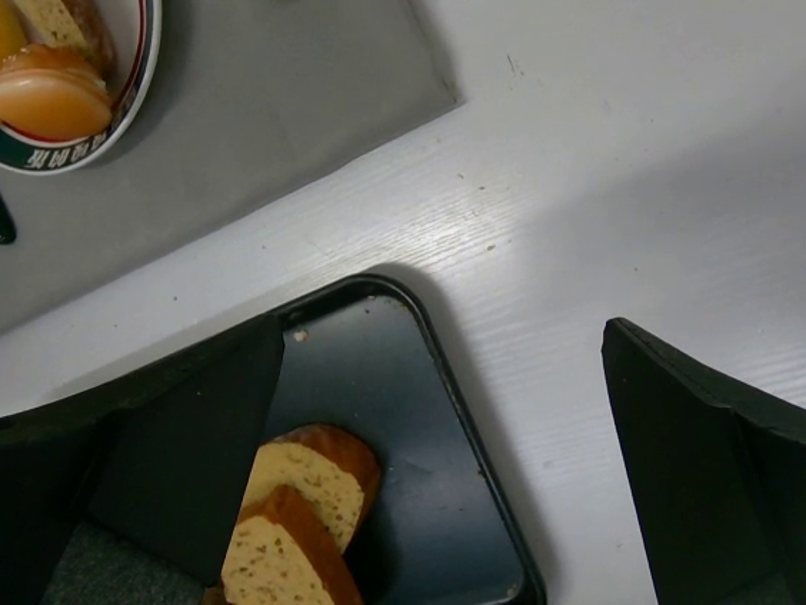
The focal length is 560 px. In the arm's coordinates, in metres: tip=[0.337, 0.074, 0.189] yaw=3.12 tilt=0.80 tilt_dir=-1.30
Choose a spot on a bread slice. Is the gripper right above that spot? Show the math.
Bread slice: pixel (285, 558)
Where the gripper would land: (542, 258)
Gap right in the picture ≈ -0.139 m
Gap up in the picture ≈ -0.176 m
Picture right, in the arm's axes = (cos(yaw), sin(yaw)) = (cos(3.12), sin(3.12)) = (-1.000, 0.022)
Picture up, in the arm's axes = (-sin(yaw), cos(yaw)) = (-0.022, -1.000)
Move = gap right × picture right + gap up × picture up = -0.139 × (-1.000, 0.022) + (-0.176) × (-0.022, -1.000) = (0.143, 0.173) m
Target = tip + move = (0.337, 0.074) + (0.143, 0.173) = (0.480, 0.247) m
Distance to move = √(0.143² + 0.173²) = 0.224 m
Lined up (within 0.02 m)? 0.224 ≥ 0.02, so no
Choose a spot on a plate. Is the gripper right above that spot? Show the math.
Plate: pixel (129, 3)
Where the gripper would land: (542, 258)
Gap right in the picture ≈ -0.253 m
Gap up in the picture ≈ 0.153 m
Picture right, in the arm's axes = (cos(yaw), sin(yaw)) = (cos(3.12), sin(3.12)) = (-1.000, 0.022)
Picture up, in the arm's axes = (-sin(yaw), cos(yaw)) = (-0.022, -1.000)
Move = gap right × picture right + gap up × picture up = -0.253 × (-1.000, 0.022) + 0.153 × (-0.022, -1.000) = (0.250, -0.159) m
Target = tip + move = (0.337, 0.074) + (0.250, -0.159) = (0.587, -0.085) m
Distance to move = √(0.250² + (-0.159)²) = 0.296 m
Lined up (within 0.02 m)? 0.296 ≥ 0.02, so no
